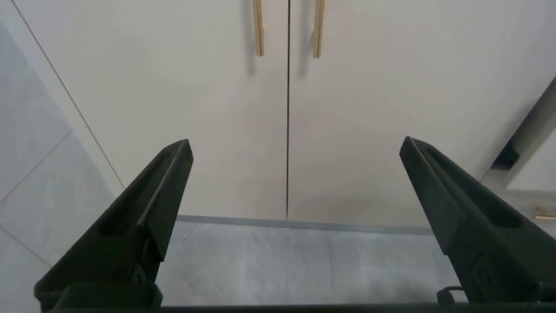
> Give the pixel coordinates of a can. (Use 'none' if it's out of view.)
none
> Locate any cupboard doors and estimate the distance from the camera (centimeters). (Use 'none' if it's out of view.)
(174,103), 45.5 cm
